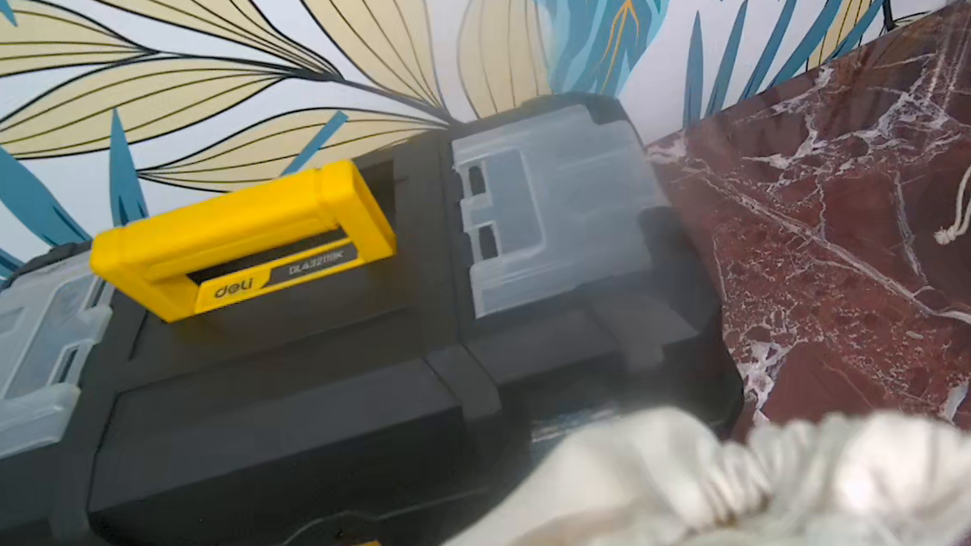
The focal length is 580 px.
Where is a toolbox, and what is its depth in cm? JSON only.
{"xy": [199, 462], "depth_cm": 24.9}
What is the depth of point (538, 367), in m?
0.243
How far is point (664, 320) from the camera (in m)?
0.242
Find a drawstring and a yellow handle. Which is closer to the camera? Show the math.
Drawstring: pixel (953, 232), depth ≈ 44.4 cm
Yellow handle: pixel (263, 239), depth ≈ 26.0 cm
Depths: 26.0 < 44.4
Closer to the camera: yellow handle
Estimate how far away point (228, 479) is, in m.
0.251
